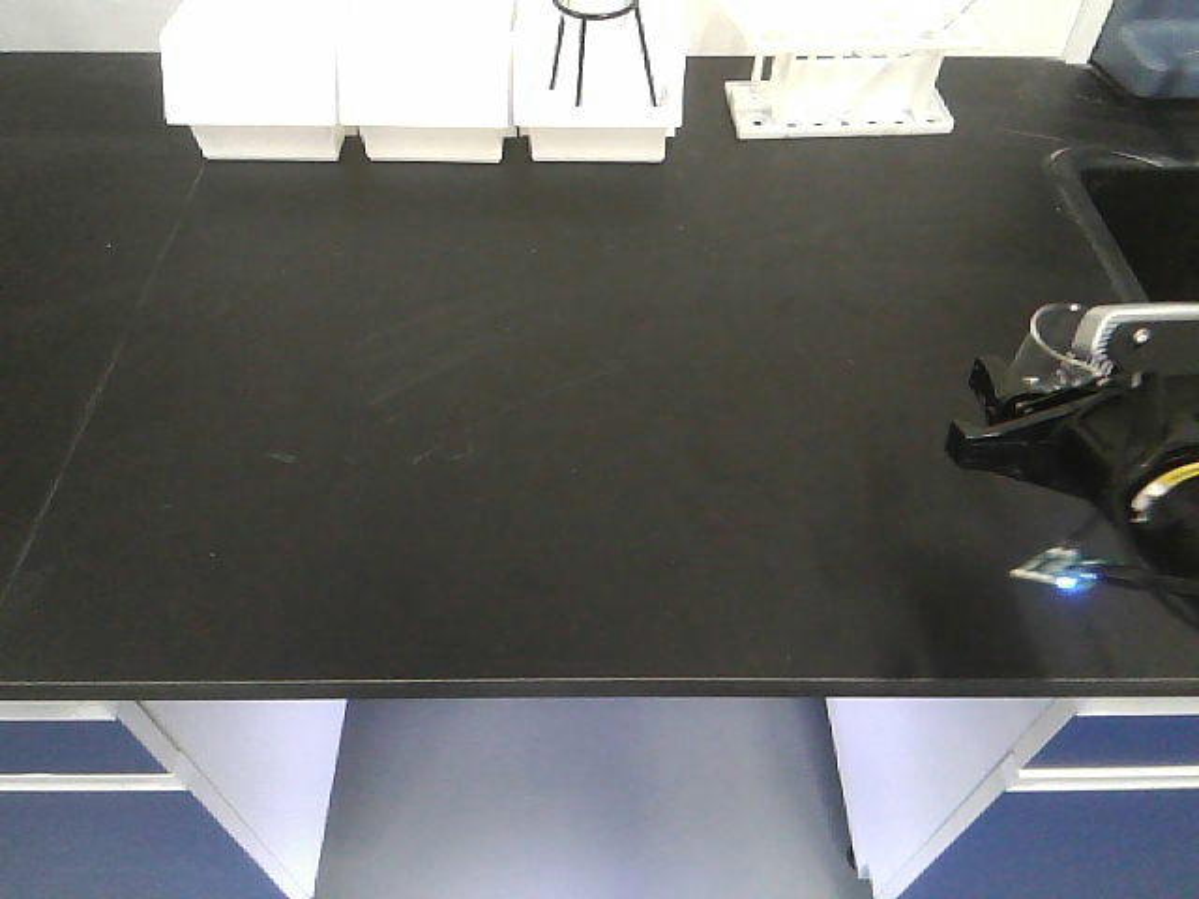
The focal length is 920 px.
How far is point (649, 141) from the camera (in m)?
0.88
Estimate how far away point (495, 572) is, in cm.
60.3
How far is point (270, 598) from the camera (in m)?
0.59
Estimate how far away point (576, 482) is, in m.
0.65
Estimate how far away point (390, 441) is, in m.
0.67
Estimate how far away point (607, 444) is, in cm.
67.8
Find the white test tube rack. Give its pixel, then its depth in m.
(836, 68), 0.921 m
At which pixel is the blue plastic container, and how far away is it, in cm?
(1151, 47), 95.3 cm
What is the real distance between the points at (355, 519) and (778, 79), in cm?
61.5
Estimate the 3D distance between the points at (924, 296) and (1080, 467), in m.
0.35
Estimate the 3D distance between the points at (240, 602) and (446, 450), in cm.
17.1
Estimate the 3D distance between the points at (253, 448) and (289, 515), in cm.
7.5
